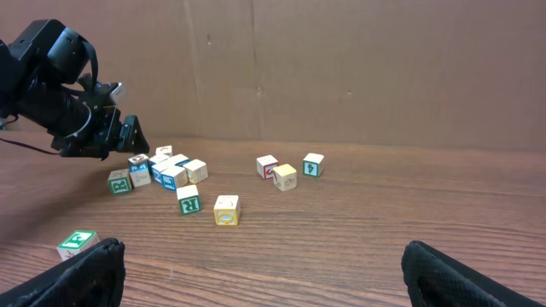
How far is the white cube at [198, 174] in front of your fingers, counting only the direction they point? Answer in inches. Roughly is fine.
14 in

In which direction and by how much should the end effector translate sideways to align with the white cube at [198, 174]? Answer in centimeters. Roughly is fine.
13 cm left

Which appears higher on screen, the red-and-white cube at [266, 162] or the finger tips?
The red-and-white cube at [266, 162]

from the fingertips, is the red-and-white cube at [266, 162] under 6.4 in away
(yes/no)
No

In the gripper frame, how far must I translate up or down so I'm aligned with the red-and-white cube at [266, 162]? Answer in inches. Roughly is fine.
6 in down

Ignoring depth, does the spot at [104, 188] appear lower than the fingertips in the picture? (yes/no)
No

